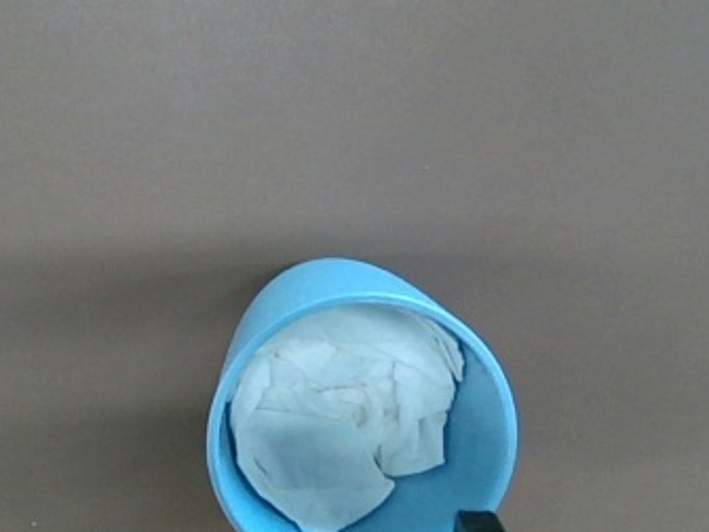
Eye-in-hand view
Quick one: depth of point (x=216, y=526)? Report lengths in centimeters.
31.7
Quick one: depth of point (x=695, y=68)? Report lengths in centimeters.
30.7
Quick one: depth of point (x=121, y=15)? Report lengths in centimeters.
27.5
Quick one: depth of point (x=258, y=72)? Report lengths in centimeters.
28.5
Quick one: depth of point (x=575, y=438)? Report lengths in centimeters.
32.9
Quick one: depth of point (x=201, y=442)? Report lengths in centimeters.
30.9
